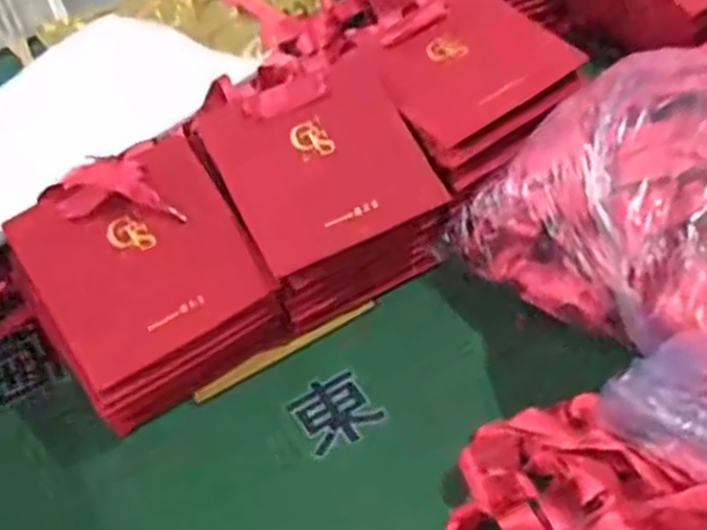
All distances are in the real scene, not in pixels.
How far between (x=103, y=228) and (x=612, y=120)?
0.346 meters

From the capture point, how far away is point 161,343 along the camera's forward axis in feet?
1.798

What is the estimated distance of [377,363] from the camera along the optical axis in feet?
2.067

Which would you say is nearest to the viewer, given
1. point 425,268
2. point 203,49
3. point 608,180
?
point 608,180

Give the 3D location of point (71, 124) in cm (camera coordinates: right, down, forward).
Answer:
(-27.9, -13.9, 79.7)

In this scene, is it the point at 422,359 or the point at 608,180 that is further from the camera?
the point at 422,359

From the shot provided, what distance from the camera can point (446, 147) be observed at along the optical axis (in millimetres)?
588

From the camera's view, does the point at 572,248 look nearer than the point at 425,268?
Yes

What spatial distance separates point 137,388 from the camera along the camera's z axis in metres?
0.544

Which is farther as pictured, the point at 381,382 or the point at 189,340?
the point at 381,382

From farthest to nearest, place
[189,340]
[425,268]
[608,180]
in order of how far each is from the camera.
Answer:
[425,268]
[189,340]
[608,180]

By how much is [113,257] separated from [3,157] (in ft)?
0.945

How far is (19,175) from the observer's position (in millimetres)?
752

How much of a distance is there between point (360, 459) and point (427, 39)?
33.7 centimetres

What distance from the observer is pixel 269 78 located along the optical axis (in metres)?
0.647

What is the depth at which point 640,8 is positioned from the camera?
0.736 metres

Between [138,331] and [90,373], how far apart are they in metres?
0.041

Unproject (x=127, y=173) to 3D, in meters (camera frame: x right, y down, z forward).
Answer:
(-0.157, -0.064, 0.561)

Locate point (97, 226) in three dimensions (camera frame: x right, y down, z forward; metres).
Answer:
(-0.176, -0.026, 0.554)

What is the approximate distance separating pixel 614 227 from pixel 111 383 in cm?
34.0

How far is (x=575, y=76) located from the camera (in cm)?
59.9

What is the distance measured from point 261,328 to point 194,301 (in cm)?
5.0

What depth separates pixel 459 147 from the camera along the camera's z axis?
0.588 m
